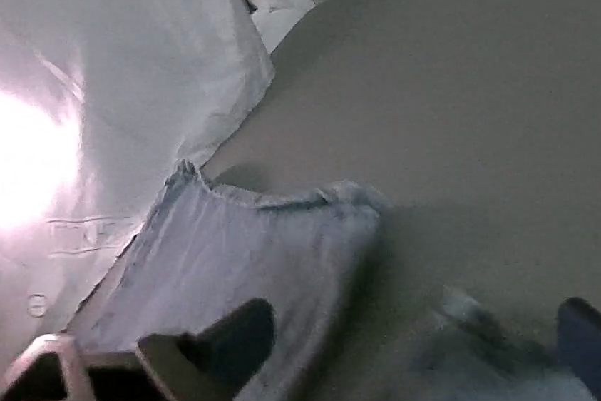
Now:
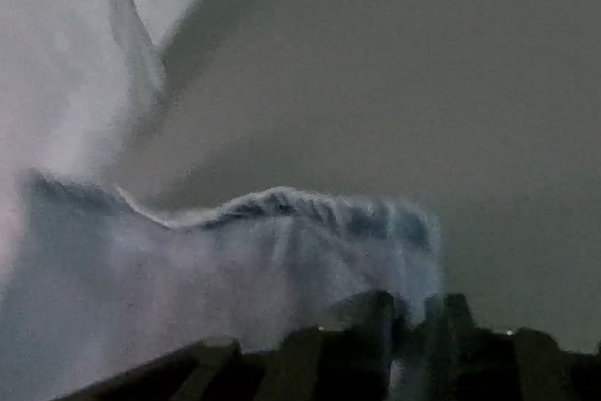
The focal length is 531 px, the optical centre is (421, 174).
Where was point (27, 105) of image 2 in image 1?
[167, 87]
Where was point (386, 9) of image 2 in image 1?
[432, 43]
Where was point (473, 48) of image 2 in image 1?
[476, 80]
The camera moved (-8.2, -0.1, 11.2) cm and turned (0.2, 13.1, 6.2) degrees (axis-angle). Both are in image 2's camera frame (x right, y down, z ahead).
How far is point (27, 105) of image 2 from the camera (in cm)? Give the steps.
In image 1: (167, 87)
Lens distortion: too large to triangulate
Estimated depth ≈ 32.3 cm
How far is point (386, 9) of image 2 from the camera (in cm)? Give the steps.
In image 1: (432, 43)
Lens distortion: small
Corrected for the turn = (432, 43) rotated by (-0.2, -13.1, -6.2) degrees = (295, 48)
Shift in x = 295 - 386 = -91 px
Pixels from centre = 295 - 421 = -126 px
Depth = (focal length × move right - pixels from centre × move ahead) / shift = (531 × (-8.2) - (-126) × 11.2) / (-91) = (-4354.2 - (-1411.2)) / (-91) = -2943 / (-91) = 32.3 cm
